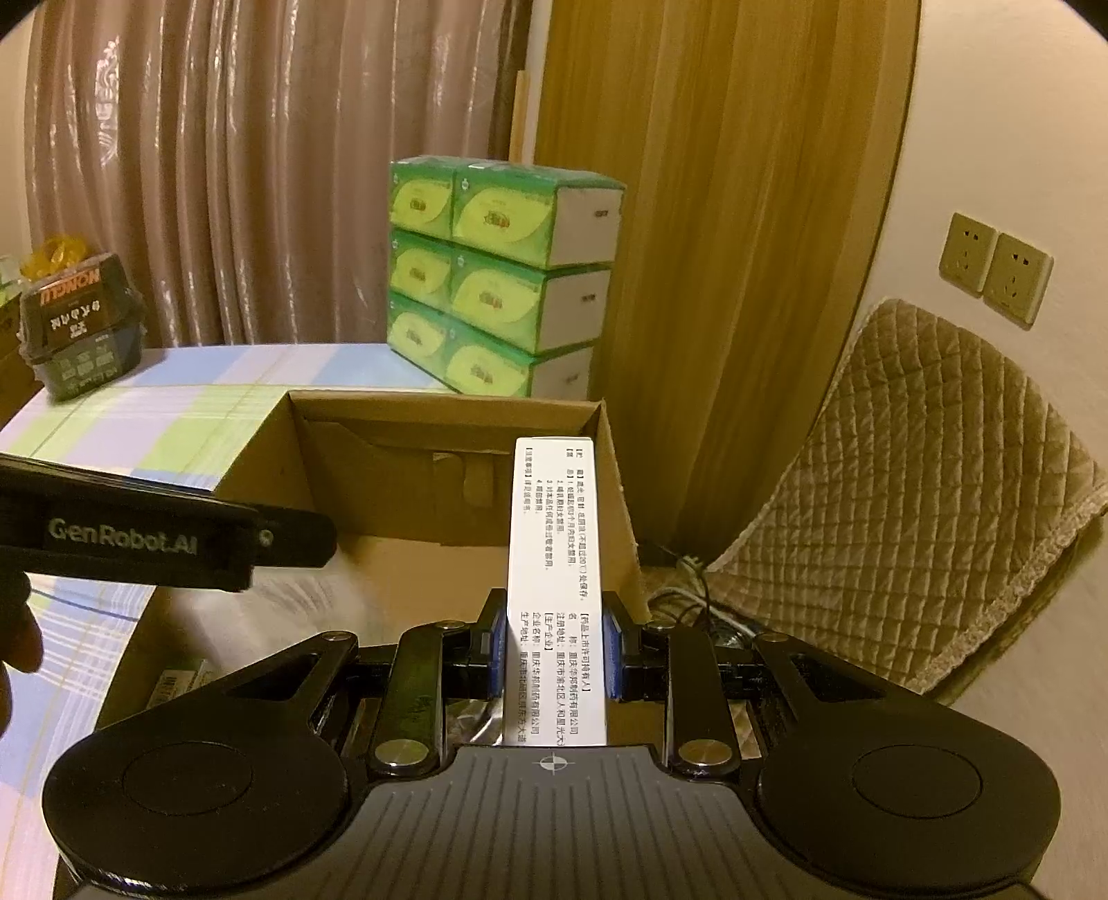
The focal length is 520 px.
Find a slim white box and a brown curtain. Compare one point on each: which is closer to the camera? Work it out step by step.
Slim white box: at (555, 554), depth ≈ 13.0 cm
Brown curtain: at (335, 173), depth ≈ 116.4 cm
Depths: 13.0 < 116.4
Answer: slim white box
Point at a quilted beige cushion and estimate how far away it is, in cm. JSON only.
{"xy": [922, 485], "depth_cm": 45.9}
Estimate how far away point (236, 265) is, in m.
1.21
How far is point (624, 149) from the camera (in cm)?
50.6
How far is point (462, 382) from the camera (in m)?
0.54
